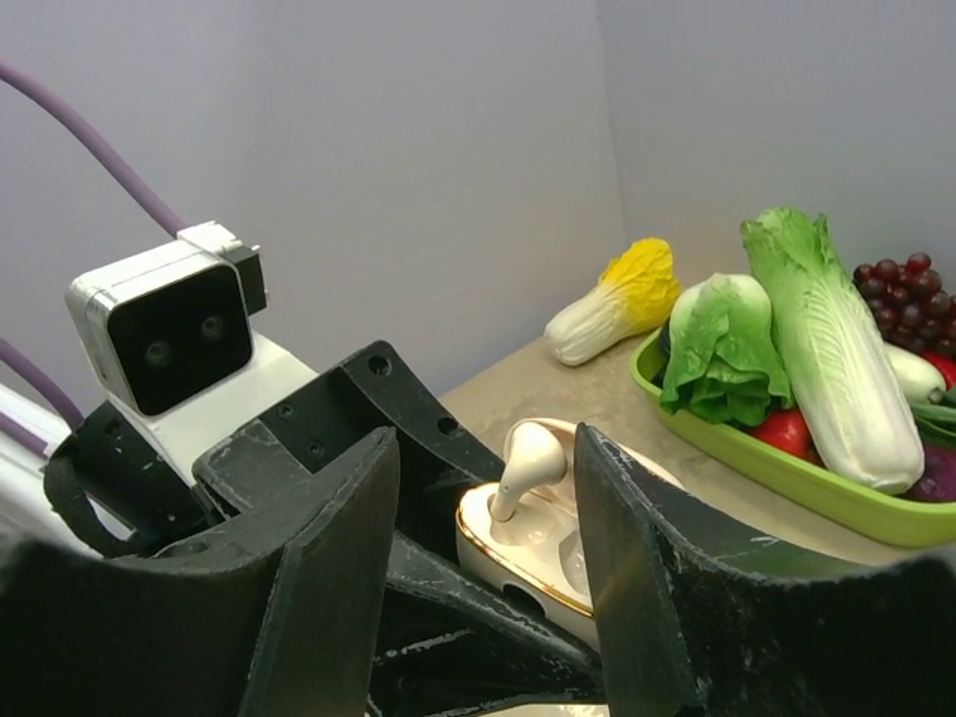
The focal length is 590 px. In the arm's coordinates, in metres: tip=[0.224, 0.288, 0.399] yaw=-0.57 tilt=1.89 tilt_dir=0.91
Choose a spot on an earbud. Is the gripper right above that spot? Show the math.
Earbud: pixel (535, 462)
Going straight down, the gripper lands at: (502, 489)
Offset right in the image ≈ 0.011 m
Offset up in the image ≈ -0.008 m (measured parallel to the ground, though from here the point appears above the landing spot)
Image right, in the arm's axes = (cos(yaw), sin(yaw)) = (cos(-0.57), sin(-0.57)) = (0.842, -0.540)
Image up, in the arm's axes = (-sin(yaw), cos(yaw)) = (0.540, 0.842)
Move = offset right × image right + offset up × image up = 0.011 × (0.842, -0.540) + (-0.008) × (0.540, 0.842) = (0.005, -0.013) m
New position = tip + move = (0.224, 0.288) + (0.005, -0.013) = (0.229, 0.275) m
Distance to move = √(0.005² + (-0.013)²) = 0.014 m
Lined up (within 0.02 m)? 0.014 < 0.02, so yes
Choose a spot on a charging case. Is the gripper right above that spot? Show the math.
Charging case: pixel (529, 556)
Going straight down, the gripper lands at: (502, 489)
Offset right in the image ≈ 0.005 m
Offset up in the image ≈ -0.021 m
Image right, in the arm's axes = (cos(yaw), sin(yaw)) = (cos(-0.57), sin(-0.57)) = (0.842, -0.540)
Image up, in the arm's axes = (-sin(yaw), cos(yaw)) = (0.540, 0.842)
Move = offset right × image right + offset up × image up = 0.005 × (0.842, -0.540) + (-0.021) × (0.540, 0.842) = (-0.007, -0.020) m
New position = tip + move = (0.224, 0.288) + (-0.007, -0.020) = (0.217, 0.268) m
Distance to move = √((-0.007)² + (-0.020)²) = 0.021 m
Lined up (within 0.02 m)? 0.021 ≥ 0.02, so no
